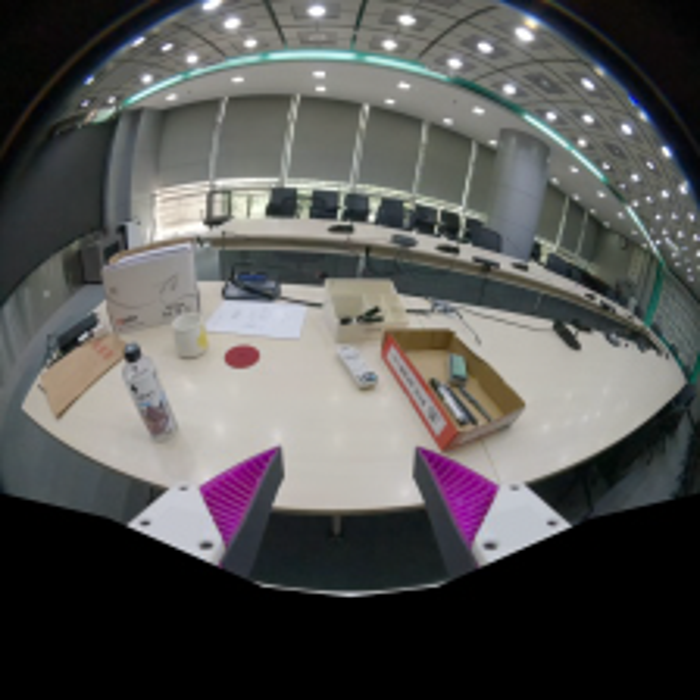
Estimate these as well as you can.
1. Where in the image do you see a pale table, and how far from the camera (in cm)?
[314, 407], 54.1 cm
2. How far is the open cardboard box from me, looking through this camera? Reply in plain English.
The camera is separated from the open cardboard box by 64.4 cm.
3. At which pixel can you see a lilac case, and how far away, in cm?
There isn't a lilac case in this view.
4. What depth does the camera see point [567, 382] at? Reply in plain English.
The estimated depth of point [567, 382] from the camera is 74.5 cm.
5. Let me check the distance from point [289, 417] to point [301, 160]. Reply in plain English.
From point [289, 417] to point [301, 160] it is 529.8 cm.
